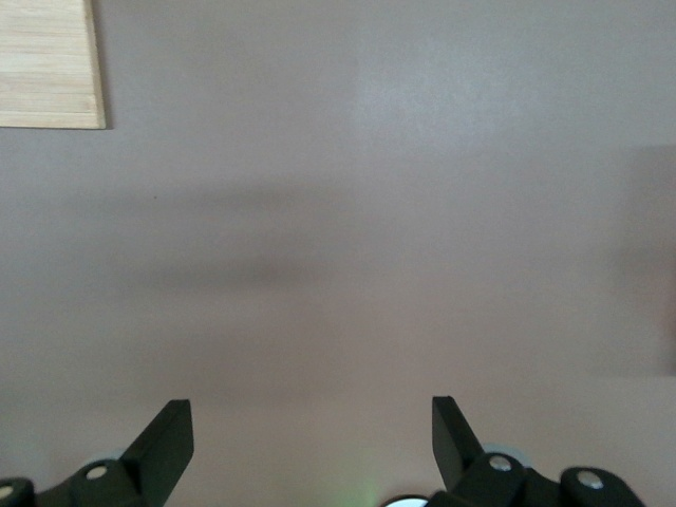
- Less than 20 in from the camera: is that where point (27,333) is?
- no
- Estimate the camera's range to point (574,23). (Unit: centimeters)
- 48.3 cm
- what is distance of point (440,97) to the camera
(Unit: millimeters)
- 510 mm
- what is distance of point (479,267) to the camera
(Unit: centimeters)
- 56.7 cm
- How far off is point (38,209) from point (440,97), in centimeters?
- 56.3 cm
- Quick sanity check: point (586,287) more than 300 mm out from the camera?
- yes
